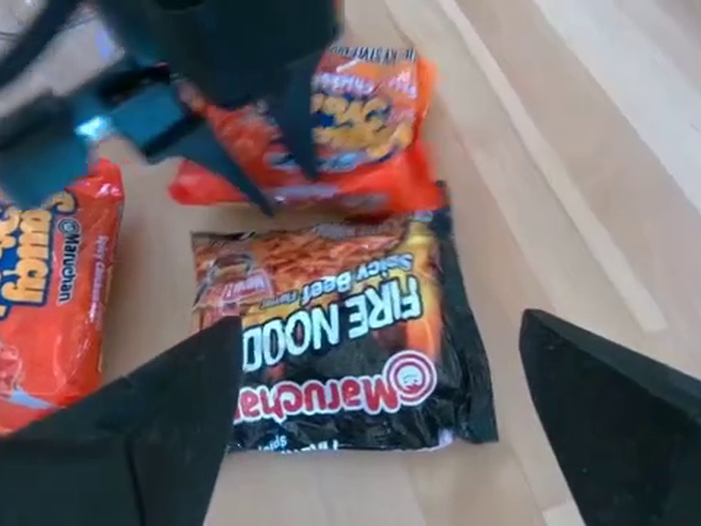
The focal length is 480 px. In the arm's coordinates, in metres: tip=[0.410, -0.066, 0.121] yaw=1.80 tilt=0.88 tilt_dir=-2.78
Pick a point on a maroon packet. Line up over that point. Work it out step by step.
Maroon packet: at (341, 344)
Where the gripper would land: (391, 423)
Gap right in the picture ~ -0.019 m
Gap up in the picture ~ 0.032 m
Picture right, in the arm's axes = (cos(yaw), sin(yaw)) = (cos(1.80), sin(1.80)) = (-0.227, 0.974)
Picture up, in the arm's axes = (-sin(yaw), cos(yaw)) = (-0.974, -0.227)
Move = gap right * picture right + gap up * picture up = -0.019 * (-0.227, 0.974) + 0.032 * (-0.974, -0.227) = (-0.027, -0.026) m
Goal = tip + move = (0.410, -0.066) + (-0.027, -0.026) = (0.383, -0.092) m
Length of the move = sqrt((-0.027)**2 + (-0.026)**2) = 0.037 m
Lined up to begin with (within 0.02 m)? 0.037 >= 0.02, so no
